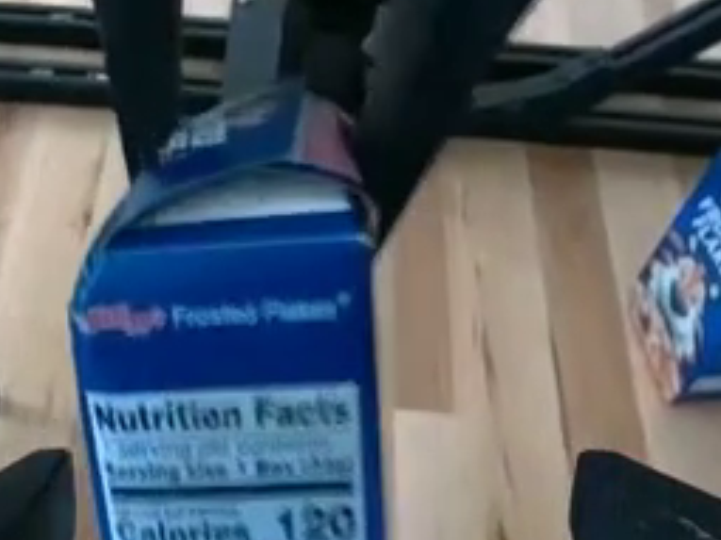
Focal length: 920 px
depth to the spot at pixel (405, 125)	5.9 in
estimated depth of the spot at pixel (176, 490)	4.8 in
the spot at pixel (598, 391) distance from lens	20.1 in
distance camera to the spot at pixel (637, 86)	25.2 in
